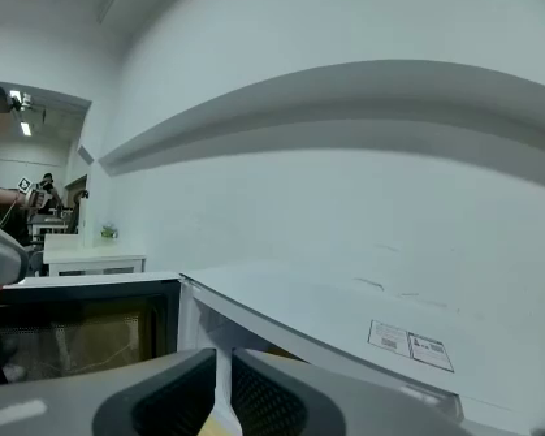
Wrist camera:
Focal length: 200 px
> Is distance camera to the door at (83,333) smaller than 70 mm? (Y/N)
N
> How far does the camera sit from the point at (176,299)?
244 mm
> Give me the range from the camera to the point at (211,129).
883 mm
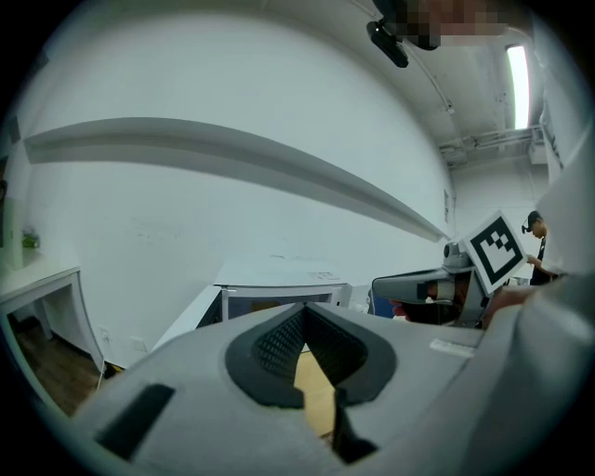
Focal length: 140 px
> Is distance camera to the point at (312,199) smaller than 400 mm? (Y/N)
N
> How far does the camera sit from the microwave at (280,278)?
370 mm
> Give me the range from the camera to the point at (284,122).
540 mm
